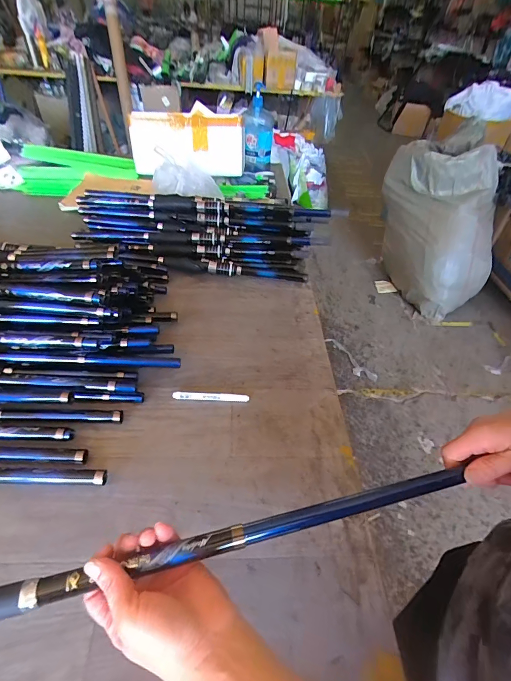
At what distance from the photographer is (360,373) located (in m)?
1.66

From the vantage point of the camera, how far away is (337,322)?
1.91 metres

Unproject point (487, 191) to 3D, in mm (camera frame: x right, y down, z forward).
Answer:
(1105, -711, 1652)

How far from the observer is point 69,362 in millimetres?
540

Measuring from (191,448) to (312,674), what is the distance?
10.98 inches

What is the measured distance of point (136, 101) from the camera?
2216mm

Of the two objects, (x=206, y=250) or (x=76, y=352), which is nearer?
(x=76, y=352)

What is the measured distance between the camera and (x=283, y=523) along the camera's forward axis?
32.1 cm

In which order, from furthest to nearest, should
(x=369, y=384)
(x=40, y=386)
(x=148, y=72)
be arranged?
(x=148, y=72), (x=369, y=384), (x=40, y=386)

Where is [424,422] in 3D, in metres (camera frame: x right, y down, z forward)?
(0.717, 0.350, 1.474)

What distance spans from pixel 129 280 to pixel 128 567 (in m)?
0.50

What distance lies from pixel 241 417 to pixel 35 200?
37.04 inches

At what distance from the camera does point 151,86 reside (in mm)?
2177

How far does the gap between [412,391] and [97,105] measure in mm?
2567

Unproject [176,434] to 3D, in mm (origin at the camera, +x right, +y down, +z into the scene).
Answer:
(-117, 140, 515)

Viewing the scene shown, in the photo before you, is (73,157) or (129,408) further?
(73,157)

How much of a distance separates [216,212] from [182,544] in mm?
691

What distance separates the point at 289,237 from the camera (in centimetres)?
80.2

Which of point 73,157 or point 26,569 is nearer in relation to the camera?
point 26,569

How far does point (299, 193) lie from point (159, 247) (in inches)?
84.65

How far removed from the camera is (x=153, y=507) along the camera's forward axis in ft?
1.45

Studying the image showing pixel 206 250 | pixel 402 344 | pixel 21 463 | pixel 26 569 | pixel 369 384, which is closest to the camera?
pixel 26 569

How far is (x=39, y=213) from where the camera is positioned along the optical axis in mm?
982
